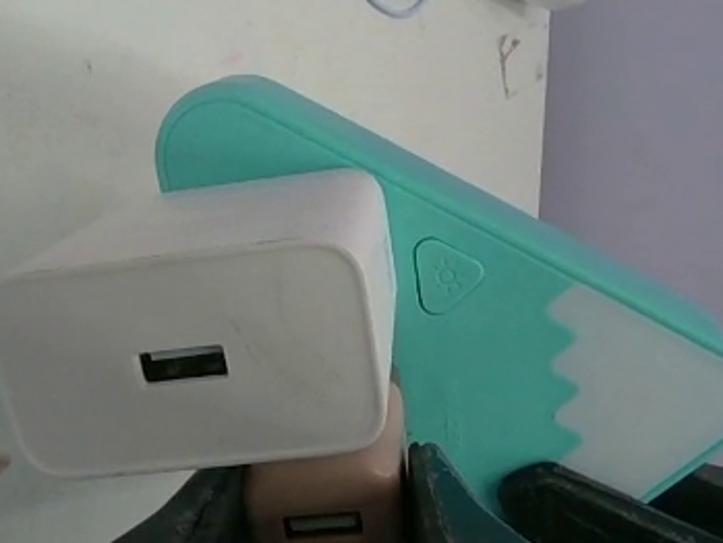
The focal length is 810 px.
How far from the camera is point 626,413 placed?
0.538 ft

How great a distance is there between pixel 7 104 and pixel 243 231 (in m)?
0.17

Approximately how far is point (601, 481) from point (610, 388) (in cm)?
2.2

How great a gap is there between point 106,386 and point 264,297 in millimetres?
25

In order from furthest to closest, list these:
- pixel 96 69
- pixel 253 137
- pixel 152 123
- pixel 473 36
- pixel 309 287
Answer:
pixel 473 36, pixel 152 123, pixel 96 69, pixel 253 137, pixel 309 287

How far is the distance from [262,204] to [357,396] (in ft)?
0.12

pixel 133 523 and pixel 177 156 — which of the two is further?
pixel 133 523

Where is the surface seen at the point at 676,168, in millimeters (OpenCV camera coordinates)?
(261, -84, 667)

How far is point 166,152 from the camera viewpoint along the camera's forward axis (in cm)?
15.4

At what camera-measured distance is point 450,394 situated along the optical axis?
0.16 metres

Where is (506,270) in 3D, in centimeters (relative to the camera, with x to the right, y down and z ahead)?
(2.8, 0.0, 15.7)

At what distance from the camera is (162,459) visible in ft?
0.36

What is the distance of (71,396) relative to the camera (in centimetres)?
10.7

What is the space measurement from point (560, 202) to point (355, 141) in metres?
0.58

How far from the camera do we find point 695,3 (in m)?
0.67

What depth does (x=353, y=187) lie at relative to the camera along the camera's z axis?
0.14m

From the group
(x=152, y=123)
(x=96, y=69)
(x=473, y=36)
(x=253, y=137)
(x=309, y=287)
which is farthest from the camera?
(x=473, y=36)

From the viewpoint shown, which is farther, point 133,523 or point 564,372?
point 133,523

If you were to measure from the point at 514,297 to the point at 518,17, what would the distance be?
48.9 cm

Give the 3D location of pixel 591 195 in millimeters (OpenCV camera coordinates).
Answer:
(199, -65, 700)

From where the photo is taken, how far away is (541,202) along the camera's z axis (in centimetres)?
72.0

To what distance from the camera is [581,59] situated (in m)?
0.71

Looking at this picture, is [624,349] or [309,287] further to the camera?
[624,349]
